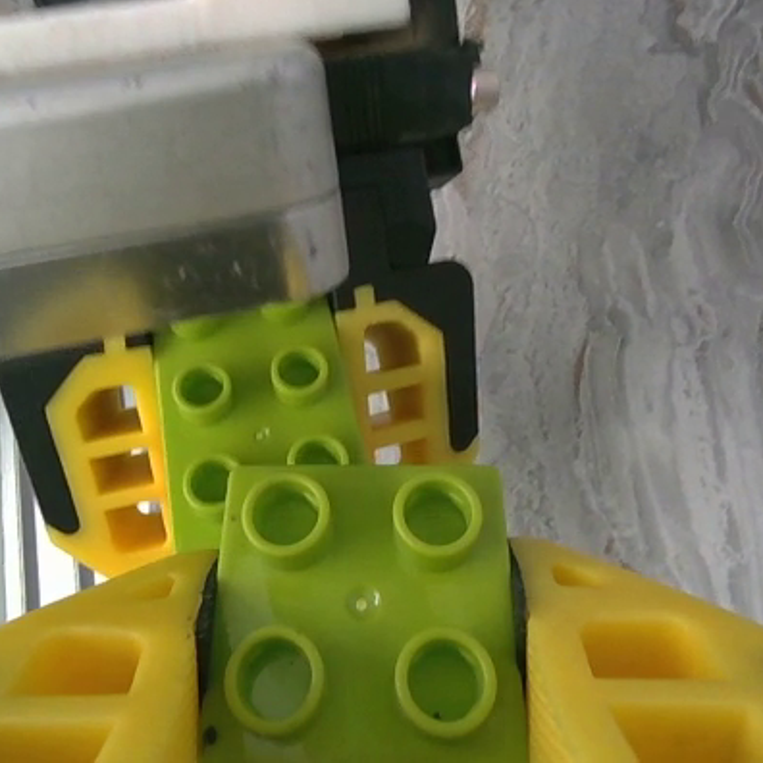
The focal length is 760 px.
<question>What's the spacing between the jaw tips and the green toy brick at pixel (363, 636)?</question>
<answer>Approx. 0.015m.</answer>
